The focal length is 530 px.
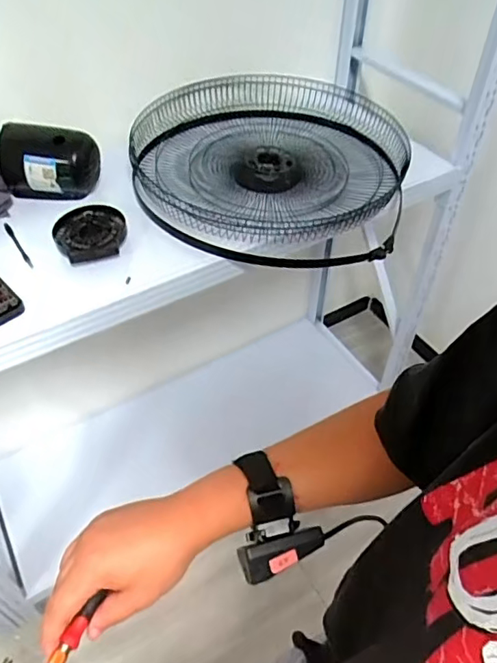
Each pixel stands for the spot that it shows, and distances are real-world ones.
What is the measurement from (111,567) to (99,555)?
1.2cm

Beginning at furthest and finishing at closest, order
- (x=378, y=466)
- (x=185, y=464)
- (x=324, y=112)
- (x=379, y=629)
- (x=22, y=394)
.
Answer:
(x=185, y=464)
(x=22, y=394)
(x=324, y=112)
(x=378, y=466)
(x=379, y=629)

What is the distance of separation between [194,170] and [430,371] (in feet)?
2.346

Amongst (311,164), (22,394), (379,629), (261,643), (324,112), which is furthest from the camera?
(22,394)

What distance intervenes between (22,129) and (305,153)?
504 mm

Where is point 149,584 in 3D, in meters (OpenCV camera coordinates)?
(-0.075, 0.191, 0.397)

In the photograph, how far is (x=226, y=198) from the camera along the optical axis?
91.9 cm

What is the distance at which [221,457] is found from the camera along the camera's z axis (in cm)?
176.7

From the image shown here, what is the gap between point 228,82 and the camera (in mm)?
1077

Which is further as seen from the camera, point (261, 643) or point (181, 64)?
point (261, 643)

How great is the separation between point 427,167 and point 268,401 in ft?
3.185

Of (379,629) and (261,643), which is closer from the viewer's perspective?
(379,629)

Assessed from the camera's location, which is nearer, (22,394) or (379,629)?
(379,629)

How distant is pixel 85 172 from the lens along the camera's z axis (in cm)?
89.9

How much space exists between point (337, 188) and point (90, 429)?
1.049m

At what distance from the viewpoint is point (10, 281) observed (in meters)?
0.795

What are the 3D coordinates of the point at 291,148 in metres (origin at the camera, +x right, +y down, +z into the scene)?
(0.082, -0.352, 1.013)

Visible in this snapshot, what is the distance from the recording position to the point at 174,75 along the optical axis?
1.142 metres

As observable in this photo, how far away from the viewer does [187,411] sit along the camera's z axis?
1.692 m

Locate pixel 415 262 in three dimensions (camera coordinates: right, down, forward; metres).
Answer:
(0.397, -0.163, 1.250)

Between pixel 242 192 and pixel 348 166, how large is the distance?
0.215 metres

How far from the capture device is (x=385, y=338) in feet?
6.414

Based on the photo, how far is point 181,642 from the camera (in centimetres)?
127.6
